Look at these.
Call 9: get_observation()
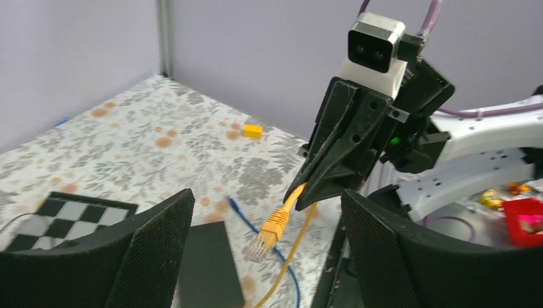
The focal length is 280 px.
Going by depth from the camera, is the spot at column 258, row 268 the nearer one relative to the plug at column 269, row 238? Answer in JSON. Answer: {"value": false}
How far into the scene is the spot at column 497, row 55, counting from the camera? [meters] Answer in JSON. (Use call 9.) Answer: {"value_m": 0.581}
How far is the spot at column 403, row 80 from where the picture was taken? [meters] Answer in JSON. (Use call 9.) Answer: {"value_m": 0.296}
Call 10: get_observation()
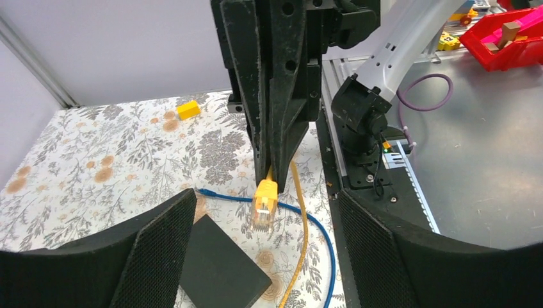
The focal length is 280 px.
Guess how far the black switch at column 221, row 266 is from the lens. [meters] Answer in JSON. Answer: {"value_m": 0.419}
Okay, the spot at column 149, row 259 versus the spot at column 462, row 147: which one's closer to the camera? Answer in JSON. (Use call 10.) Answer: {"value": "spot at column 149, row 259"}
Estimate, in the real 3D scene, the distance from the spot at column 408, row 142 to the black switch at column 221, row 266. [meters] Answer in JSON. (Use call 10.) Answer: {"value_m": 0.420}
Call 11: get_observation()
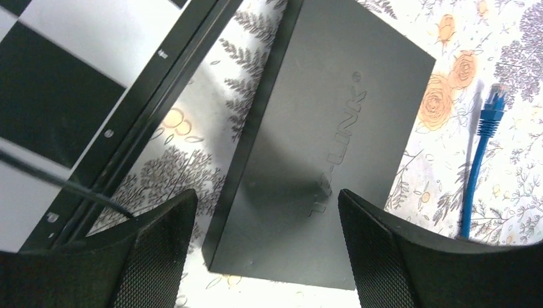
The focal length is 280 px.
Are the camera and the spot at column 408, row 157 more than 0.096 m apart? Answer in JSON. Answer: {"value": true}
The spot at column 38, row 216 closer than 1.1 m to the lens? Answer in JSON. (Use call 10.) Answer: {"value": true}
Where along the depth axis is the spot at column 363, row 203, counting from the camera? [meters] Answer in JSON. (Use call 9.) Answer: {"value_m": 0.119}
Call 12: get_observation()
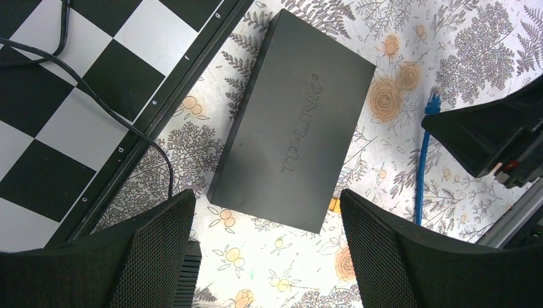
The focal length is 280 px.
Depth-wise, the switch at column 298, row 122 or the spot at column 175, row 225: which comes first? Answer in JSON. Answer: {"value": "spot at column 175, row 225"}
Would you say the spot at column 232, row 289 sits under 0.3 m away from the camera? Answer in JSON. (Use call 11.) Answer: {"value": true}
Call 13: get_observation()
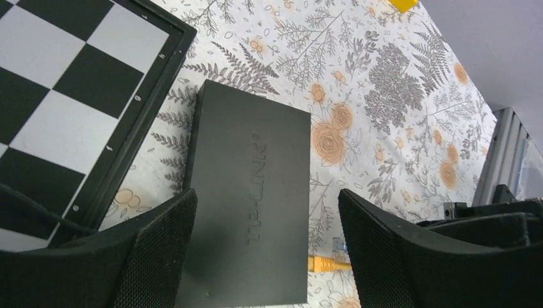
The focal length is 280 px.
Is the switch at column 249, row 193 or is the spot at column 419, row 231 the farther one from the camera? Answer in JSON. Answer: {"value": "switch at column 249, row 193"}
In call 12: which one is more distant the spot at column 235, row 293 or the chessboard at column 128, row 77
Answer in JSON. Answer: {"value": "spot at column 235, row 293"}
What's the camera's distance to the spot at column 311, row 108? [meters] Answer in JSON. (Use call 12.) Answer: {"value_m": 0.226}
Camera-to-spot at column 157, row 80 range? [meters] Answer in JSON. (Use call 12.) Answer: {"value_m": 0.171}
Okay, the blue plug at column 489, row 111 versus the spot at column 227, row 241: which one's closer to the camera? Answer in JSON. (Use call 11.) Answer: {"value": "spot at column 227, row 241"}
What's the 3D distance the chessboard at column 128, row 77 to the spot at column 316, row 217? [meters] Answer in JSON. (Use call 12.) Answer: {"value_m": 0.174}
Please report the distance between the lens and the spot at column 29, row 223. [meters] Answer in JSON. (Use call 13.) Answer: {"value_m": 0.130}
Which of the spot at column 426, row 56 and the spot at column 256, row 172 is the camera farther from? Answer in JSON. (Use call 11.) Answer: {"value": "spot at column 426, row 56"}
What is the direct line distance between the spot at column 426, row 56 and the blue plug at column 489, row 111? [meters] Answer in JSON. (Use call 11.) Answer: {"value_m": 0.104}
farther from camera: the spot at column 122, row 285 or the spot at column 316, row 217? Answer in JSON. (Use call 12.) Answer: {"value": "spot at column 316, row 217"}
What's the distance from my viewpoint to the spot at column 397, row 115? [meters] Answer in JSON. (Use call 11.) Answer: {"value_m": 0.169}
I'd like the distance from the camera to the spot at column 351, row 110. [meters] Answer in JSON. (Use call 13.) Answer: {"value_m": 0.320}
